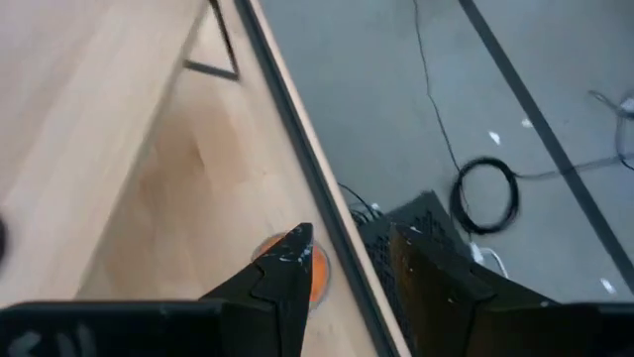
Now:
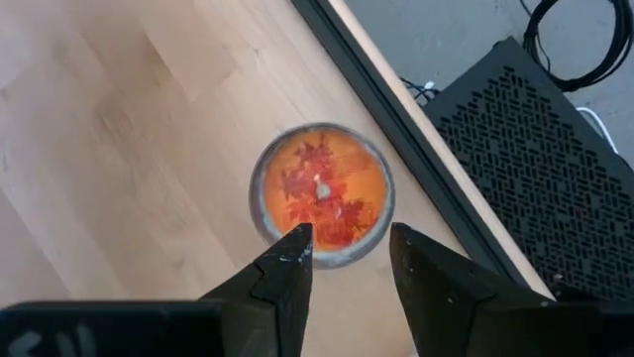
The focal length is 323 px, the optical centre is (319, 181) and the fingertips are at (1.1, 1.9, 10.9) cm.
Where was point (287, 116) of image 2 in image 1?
[275, 219]
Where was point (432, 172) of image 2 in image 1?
[358, 278]
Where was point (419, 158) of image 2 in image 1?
[352, 267]
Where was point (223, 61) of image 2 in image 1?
[242, 173]
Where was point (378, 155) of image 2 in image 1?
[327, 258]
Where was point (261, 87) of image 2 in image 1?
[262, 196]
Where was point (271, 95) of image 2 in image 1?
[268, 203]
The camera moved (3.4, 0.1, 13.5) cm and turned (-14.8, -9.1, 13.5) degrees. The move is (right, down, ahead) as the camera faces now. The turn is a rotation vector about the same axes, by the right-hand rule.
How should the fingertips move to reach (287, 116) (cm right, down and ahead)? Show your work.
Same point in image 1: (275, 219)
Lens distortion: small
With the camera's turn undone = (275, 219) rotated by (14.8, 9.1, -13.5) degrees = (327, 139)
Parallax in x = 327 - 287 = 40 px
Pixels from centre = 327 - 319 = 8 px
Depth = (focal length * move right - pixels from centre * move ahead) / parallax = (323 * 3.4 - 8 * 13.5) / 40 = (1098.2 - 108) / 40 = 990.2 / 40 = 24.8 cm
Right of the camera = (x - centre x) * depth / focal length = (287 - 319) * 24.8 / 323 = -2.5 cm
Down from the camera = (y - centre y) * depth / focal length = (116 - 181) * 24.8 / 323 = -5.0 cm
Offset = (right, down, depth) - fingertips = (-2.5, -5.0, 24.8) - (1.1, 1.9, 10.9) = (-3.6, -6.9, 13.9) cm
Would the fingertips close on that exact spot? no
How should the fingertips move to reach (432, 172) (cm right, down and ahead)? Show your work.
Same point in image 1: (358, 278)
Lens distortion: small, but there's too little parallax to triangulate reliably
Depth: about 23.3 cm
Right of the camera = (x - centre x) * depth / focal length = (432 - 319) * 23.3 / 323 = 8.2 cm
Down from the camera = (y - centre y) * depth / focal length = (172 - 181) * 23.3 / 323 = -0.6 cm
Offset = (right, down, depth) - fingertips = (8.2, -0.6, 23.3) - (1.1, 1.9, 10.9) = (7.1, -2.5, 12.4) cm
Would the fingertips close on that exact spot? no
